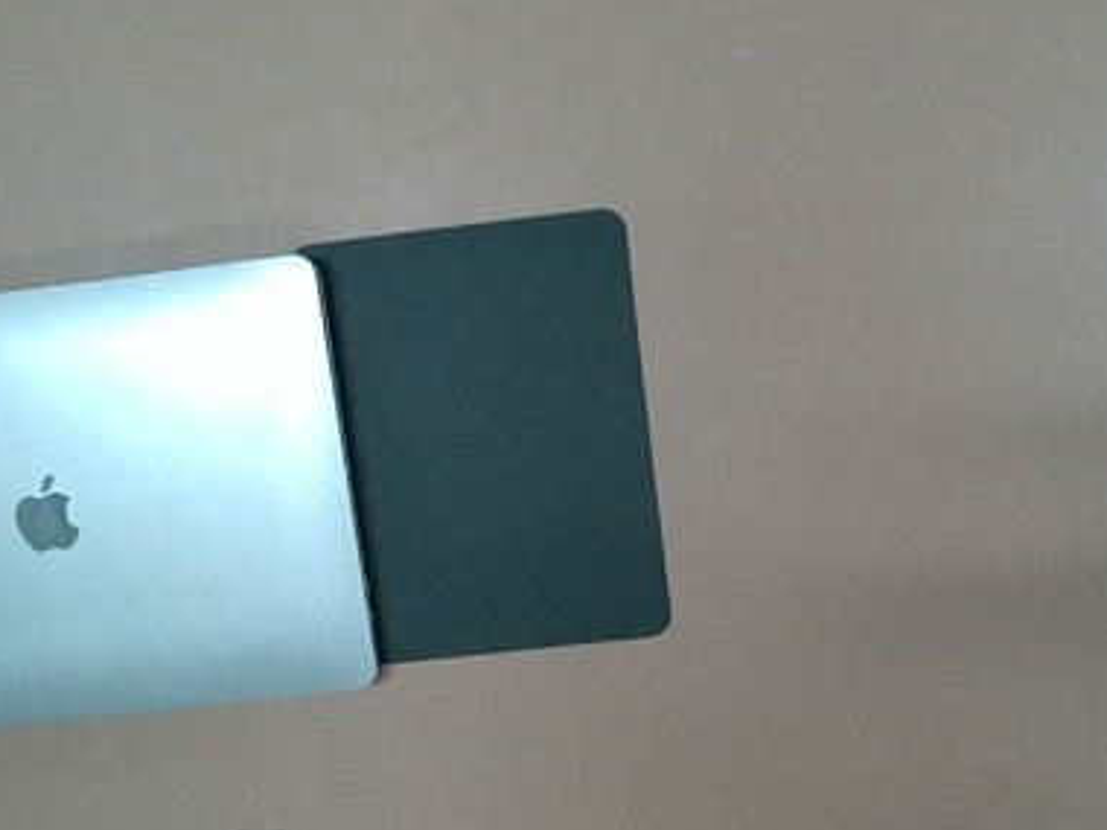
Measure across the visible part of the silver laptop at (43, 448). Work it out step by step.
Real size ≈ 20.9 cm
Opposite edges: (24, 293), (77, 714)
Apparent size = sqrt((77 - 24)^2 + (714 - 293)^2) = 424 px
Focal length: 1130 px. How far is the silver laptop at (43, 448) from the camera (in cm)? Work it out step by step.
Distance from the camera = focal length * real size / apparent size = 1130 * 20.9 / 424 = 55.7 cm
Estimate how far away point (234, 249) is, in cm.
53.9
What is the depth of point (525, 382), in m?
0.542
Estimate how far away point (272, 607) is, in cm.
55.1
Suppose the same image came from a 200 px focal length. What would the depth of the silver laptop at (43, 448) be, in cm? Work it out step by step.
Distance from the camera = focal length * real size / apparent size = 200 * 20.9 / 424 = 9.9 cm
